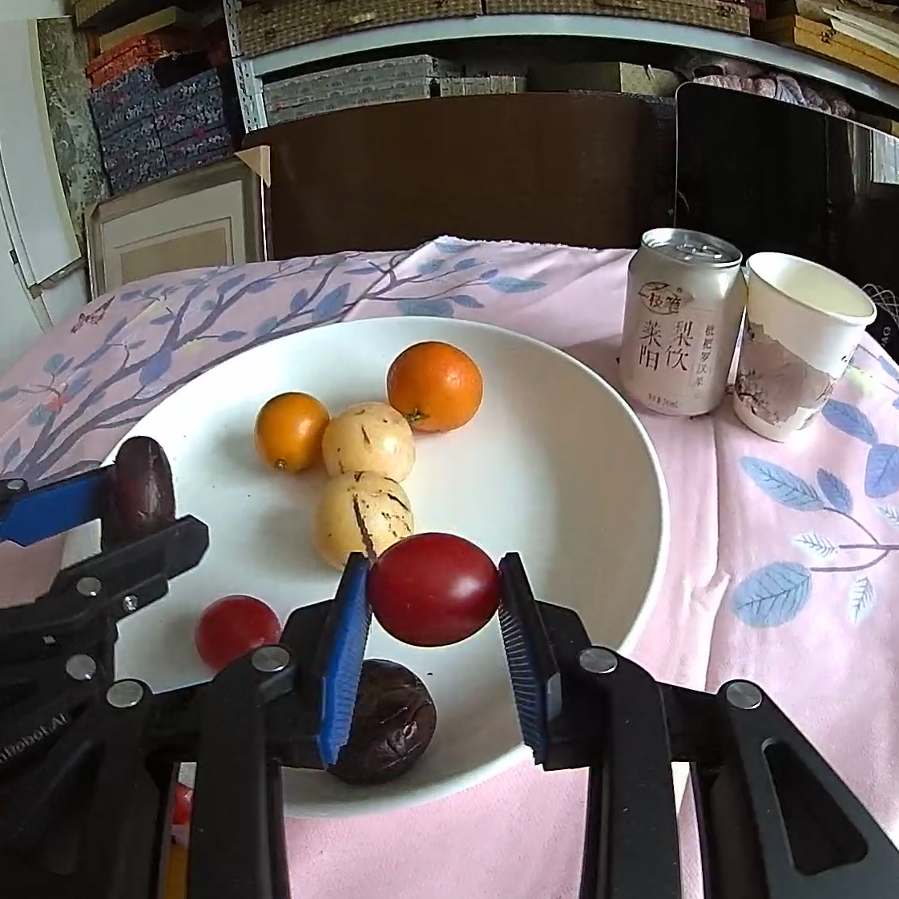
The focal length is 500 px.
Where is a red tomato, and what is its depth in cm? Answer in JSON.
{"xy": [434, 585], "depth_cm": 10.7}
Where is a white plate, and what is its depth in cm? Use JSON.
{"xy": [554, 477], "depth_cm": 21.2}
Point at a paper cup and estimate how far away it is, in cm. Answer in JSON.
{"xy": [808, 317], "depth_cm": 16.9}
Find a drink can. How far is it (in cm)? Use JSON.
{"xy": [683, 307], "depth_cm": 20.7}
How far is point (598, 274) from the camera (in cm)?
37.8
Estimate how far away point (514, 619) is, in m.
0.098
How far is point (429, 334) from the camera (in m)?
0.279
